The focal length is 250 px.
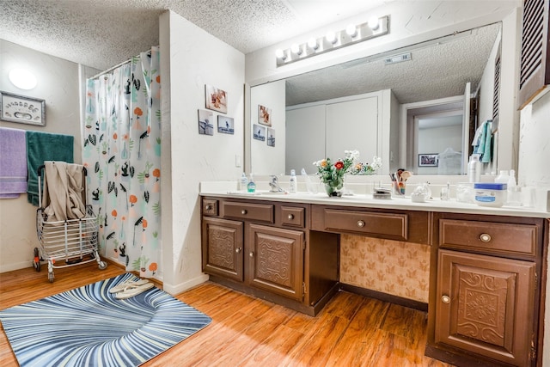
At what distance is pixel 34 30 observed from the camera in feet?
7.41

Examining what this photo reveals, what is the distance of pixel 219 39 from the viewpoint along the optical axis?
235cm

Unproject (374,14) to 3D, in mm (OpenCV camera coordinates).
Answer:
(736, -1255, 1880)

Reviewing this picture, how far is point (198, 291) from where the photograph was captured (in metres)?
2.11

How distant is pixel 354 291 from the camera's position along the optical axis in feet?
6.84

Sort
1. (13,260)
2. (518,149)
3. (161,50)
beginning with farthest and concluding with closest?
1. (13,260)
2. (161,50)
3. (518,149)

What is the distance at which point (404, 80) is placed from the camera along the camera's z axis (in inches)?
75.4

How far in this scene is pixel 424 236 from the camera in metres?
1.30

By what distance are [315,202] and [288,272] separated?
54cm

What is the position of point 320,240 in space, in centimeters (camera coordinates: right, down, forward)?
(33, 41, 184)

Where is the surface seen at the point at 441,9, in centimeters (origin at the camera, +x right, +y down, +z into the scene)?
(109, -114, 166)

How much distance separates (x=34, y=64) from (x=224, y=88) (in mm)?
2043

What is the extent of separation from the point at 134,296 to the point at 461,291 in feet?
7.28

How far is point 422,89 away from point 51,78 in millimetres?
3640

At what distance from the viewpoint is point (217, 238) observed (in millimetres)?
2148

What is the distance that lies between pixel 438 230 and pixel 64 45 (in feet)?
11.6

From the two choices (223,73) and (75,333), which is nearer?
(75,333)

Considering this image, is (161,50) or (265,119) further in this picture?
(265,119)

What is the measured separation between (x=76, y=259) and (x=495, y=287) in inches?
144

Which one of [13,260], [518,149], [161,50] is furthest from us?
[13,260]

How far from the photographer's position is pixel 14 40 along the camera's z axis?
96.4 inches

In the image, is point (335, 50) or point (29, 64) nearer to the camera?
point (335, 50)

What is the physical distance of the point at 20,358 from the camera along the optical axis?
51.9 inches
